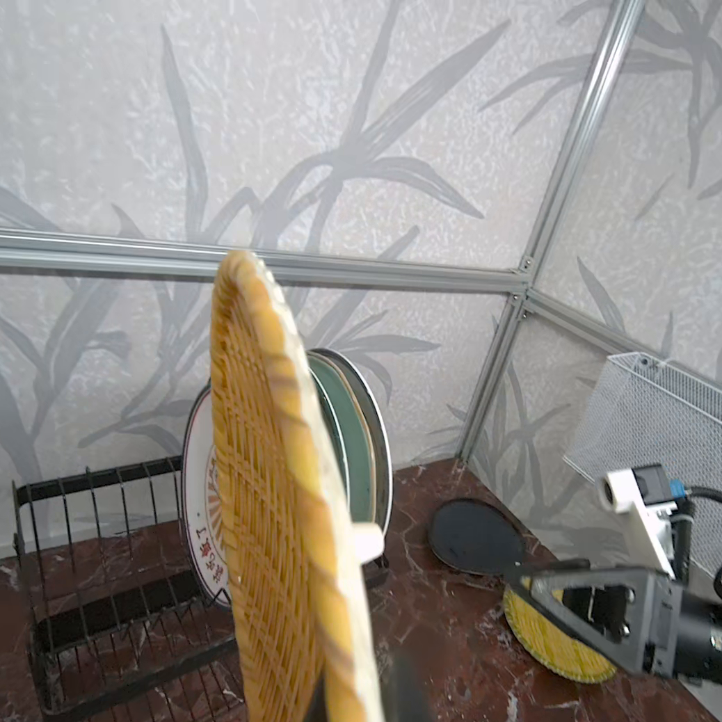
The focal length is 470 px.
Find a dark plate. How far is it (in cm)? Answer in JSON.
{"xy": [475, 539], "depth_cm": 83.9}
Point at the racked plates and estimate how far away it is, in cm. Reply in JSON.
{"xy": [359, 447], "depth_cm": 36.1}
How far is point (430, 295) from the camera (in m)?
0.83
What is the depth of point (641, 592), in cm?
31.3
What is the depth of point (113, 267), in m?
0.52
